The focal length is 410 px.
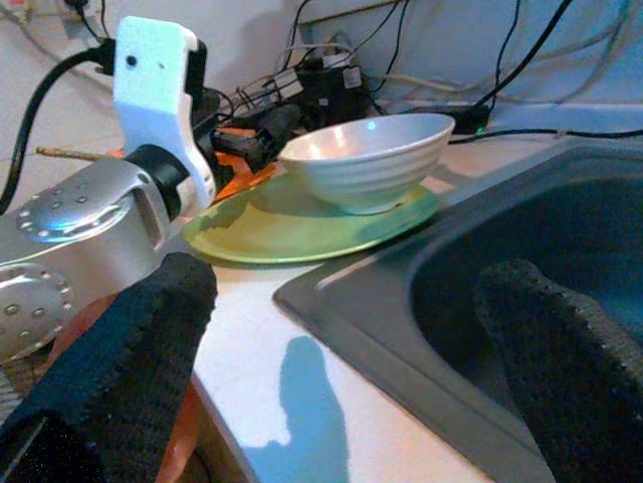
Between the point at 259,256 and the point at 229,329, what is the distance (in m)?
0.075

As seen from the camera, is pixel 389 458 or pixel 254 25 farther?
pixel 254 25

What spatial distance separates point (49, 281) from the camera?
188mm

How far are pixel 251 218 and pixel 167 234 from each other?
0.516 feet

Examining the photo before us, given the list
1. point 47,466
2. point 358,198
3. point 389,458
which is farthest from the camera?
point 358,198

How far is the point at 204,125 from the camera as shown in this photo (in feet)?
0.869

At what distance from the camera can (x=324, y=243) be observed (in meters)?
0.334

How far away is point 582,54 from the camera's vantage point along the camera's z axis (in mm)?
482

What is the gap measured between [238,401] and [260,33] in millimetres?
850

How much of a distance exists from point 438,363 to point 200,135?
0.200 metres

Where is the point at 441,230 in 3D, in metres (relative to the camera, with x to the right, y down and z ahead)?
(0.100, -0.004, 0.337)

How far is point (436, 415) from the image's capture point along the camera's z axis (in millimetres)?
181

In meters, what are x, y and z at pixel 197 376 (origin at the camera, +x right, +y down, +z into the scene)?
(-0.072, 0.082, 0.231)

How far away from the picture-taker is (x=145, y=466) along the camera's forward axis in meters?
0.067

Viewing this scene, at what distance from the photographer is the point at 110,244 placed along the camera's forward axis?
0.666 feet

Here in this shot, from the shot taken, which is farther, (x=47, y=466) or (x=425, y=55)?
(x=425, y=55)

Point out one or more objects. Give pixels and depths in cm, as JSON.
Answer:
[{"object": "bowl", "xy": [368, 160], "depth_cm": 30.2}]

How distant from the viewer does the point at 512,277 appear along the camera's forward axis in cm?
8.8
